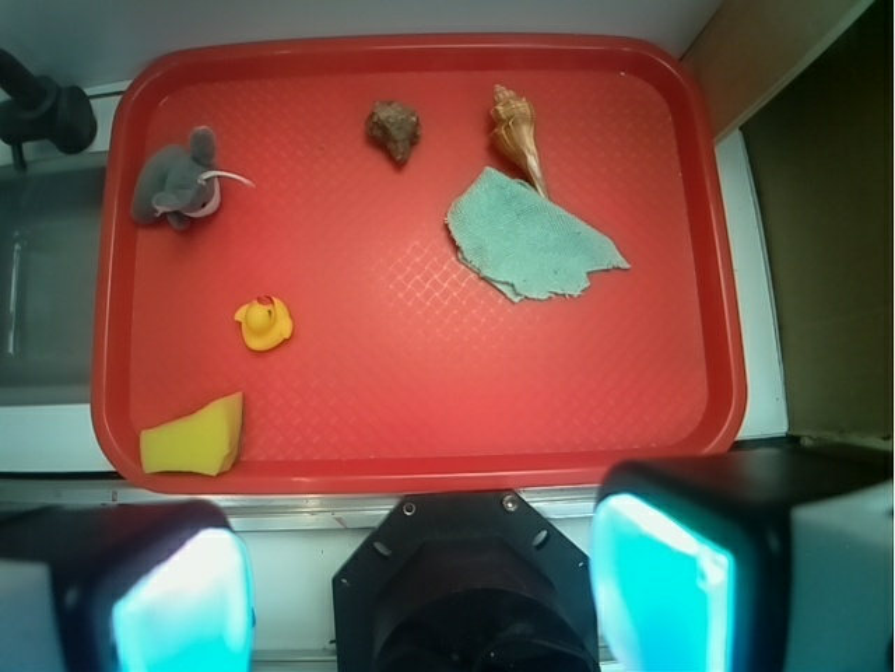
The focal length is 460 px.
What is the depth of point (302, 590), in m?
0.28
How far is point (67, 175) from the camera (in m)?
0.32
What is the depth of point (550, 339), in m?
0.29
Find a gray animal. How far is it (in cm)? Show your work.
Pixel: (175, 181)
Endpoints: (157, 153), (203, 216)
Size in pixels = √((203 - 157)² + (216 - 153)²) = 78 px
Actual size ≈ 5.0 cm
Depth = focal length · actual size / size in pixels = 460 · 5.0 / 78 = 29.5 cm
